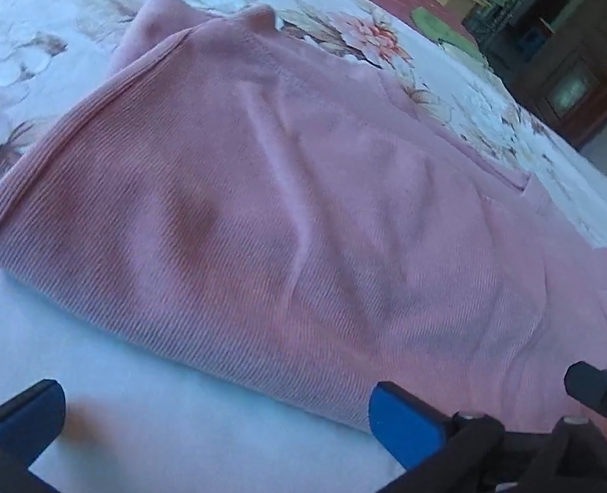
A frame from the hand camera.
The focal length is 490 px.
Find out if the shirt near (264,220) is farther than 50 centimetres from the camera
Write 1 for yes and 0 for no.
Answer:
0
Depth estimate for pixel (101,130), please.
Answer:
18.6 centimetres
Tell me if pixel (599,397) is nearer to the camera than 9 centimetres. Write 1 for yes and 0 for no.
Answer:
0
Estimate the camera's range to pixel (80,393).
Answer:
14.1 centimetres
How far from the camera would you say pixel (264,331) is?
Answer:
18.8 centimetres
